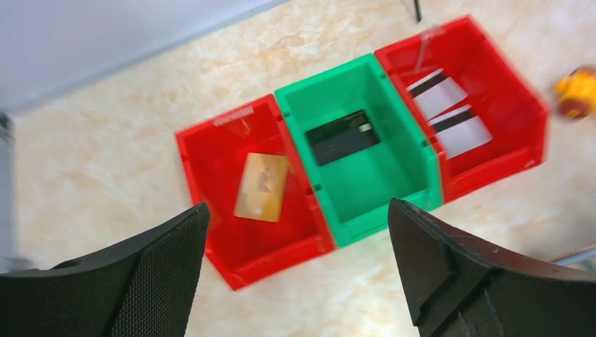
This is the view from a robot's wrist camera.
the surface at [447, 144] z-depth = 36.9 cm
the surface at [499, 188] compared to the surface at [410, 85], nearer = the surface at [499, 188]
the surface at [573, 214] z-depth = 32.9 cm
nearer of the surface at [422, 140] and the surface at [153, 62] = the surface at [422, 140]
